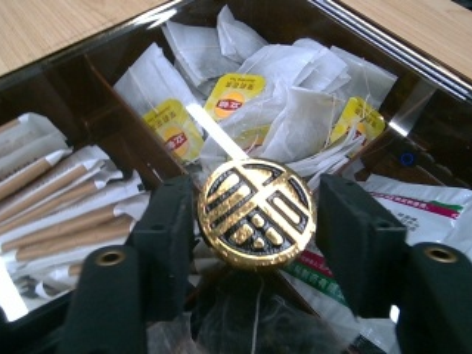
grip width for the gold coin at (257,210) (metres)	0.032
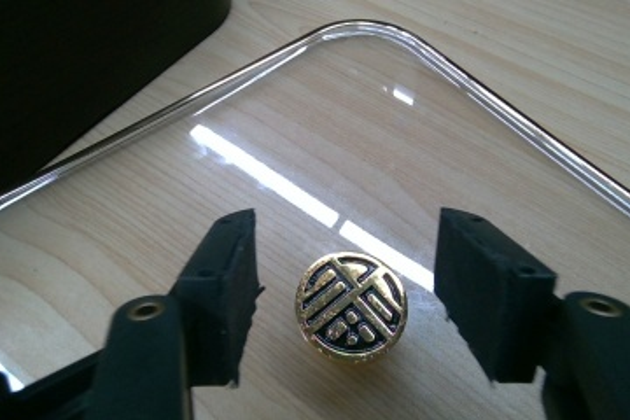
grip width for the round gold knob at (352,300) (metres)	0.032
